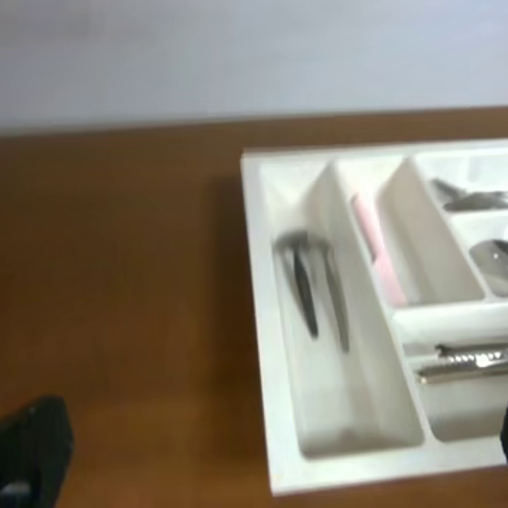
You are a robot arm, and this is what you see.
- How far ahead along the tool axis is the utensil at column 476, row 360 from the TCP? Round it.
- Around 0.20 meters to go.
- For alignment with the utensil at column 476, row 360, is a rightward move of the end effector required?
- Yes
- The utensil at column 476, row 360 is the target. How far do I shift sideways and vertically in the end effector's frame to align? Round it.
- Move the gripper 0.14 meters right and 0.15 meters down.
